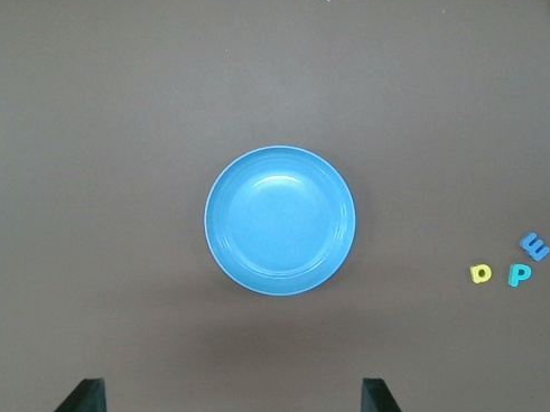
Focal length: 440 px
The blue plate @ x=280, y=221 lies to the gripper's right.
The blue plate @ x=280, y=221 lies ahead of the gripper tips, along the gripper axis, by 16.7 inches.
